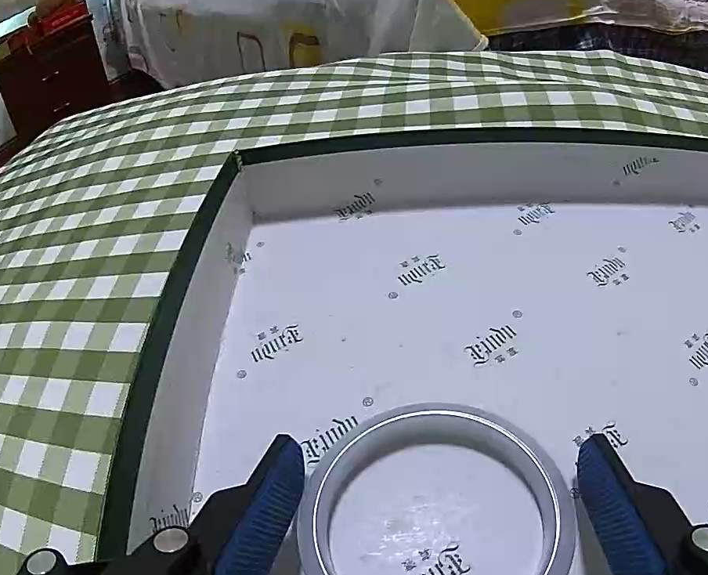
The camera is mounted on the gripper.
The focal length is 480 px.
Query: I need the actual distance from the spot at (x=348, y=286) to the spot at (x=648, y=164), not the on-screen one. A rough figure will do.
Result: 14 cm
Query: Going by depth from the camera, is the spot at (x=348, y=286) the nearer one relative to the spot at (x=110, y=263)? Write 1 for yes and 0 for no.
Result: 1
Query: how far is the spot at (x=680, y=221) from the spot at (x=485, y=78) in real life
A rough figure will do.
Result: 20 cm
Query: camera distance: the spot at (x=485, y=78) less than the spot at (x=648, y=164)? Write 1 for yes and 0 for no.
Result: 0
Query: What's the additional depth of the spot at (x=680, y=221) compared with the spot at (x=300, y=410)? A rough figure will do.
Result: 4 cm
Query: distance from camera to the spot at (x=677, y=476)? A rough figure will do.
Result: 11 cm
